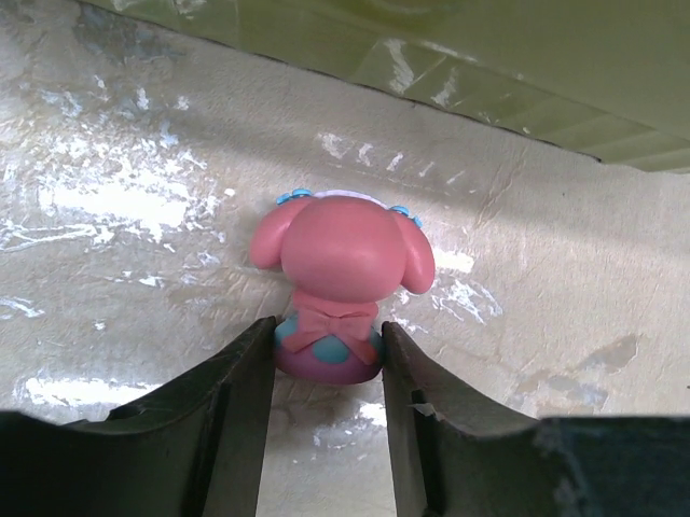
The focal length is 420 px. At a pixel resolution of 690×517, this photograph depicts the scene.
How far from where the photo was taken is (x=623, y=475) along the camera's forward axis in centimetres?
3.0

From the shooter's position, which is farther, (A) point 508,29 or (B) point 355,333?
(B) point 355,333

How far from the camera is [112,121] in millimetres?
138

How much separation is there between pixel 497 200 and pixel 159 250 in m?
0.131

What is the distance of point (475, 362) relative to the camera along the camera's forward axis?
6.77 inches

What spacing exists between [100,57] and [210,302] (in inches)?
3.49

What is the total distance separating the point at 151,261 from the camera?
14.2cm

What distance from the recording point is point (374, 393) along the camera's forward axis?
0.532 feet

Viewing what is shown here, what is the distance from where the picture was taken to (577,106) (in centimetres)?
12.1

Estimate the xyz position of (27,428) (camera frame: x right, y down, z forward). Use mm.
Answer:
(-29, 15, 37)

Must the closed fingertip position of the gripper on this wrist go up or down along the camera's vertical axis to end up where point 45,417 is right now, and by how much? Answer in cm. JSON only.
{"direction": "down", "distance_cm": 2.6}

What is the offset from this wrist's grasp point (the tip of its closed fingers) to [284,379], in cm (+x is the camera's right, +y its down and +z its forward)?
(-1.7, 1.9, 0.6)

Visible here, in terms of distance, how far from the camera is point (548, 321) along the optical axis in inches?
7.07

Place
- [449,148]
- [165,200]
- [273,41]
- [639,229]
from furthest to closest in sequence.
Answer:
1. [639,229]
2. [449,148]
3. [165,200]
4. [273,41]

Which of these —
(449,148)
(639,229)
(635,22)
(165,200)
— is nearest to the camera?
(635,22)

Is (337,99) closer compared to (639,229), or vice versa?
(337,99)

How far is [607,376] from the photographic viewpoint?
0.616 ft

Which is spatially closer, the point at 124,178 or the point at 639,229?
the point at 124,178

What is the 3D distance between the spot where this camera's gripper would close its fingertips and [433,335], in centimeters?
4.5

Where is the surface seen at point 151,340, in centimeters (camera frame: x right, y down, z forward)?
(-6.9, 2.7, 14.3)

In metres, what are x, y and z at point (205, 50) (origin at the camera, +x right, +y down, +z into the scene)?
(-0.051, -0.074, 0.144)

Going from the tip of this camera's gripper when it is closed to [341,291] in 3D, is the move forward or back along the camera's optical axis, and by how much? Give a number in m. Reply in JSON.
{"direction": "back", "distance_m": 0.024}

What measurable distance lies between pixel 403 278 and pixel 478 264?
49 mm

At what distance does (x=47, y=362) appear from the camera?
136 mm

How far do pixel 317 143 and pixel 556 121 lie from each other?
0.082 m

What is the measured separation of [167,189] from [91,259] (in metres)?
0.034
